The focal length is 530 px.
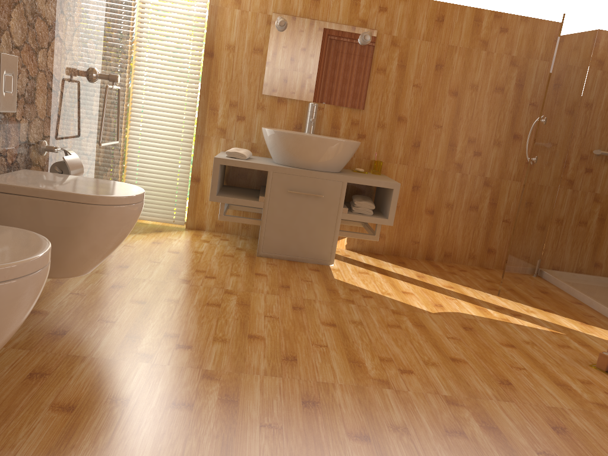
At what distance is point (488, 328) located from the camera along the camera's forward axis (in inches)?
102

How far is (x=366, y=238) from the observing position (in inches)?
130

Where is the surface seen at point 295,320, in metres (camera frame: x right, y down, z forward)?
(-0.04, 0.41, 2.32)

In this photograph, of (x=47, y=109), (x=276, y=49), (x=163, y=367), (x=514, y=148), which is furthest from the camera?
(x=514, y=148)

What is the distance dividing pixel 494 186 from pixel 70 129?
9.11 ft

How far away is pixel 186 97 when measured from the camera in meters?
3.65

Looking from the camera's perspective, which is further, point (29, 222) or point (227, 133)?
point (227, 133)

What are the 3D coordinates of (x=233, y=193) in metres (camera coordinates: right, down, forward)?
(-0.45, -0.22, 3.32)

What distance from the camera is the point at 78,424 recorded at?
1.39 meters

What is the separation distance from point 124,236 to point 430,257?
2.47 m

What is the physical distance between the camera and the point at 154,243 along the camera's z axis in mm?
3205

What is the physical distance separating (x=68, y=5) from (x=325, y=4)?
1.69 meters

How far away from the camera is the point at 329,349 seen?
2.08 metres

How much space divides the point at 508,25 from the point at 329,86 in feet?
4.15

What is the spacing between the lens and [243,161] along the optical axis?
3127mm

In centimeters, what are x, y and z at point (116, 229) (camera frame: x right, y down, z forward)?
(-67, 1, 188)

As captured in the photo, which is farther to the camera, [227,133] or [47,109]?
[227,133]

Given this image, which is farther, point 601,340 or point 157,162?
point 157,162

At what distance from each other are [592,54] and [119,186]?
328 centimetres

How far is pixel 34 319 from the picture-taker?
1950 mm

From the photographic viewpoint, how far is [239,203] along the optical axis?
3.18 metres

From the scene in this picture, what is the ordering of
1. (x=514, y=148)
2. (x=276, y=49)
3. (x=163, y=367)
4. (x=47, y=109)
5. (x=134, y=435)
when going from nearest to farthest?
(x=134, y=435), (x=163, y=367), (x=47, y=109), (x=276, y=49), (x=514, y=148)

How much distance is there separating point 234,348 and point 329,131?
6.66ft
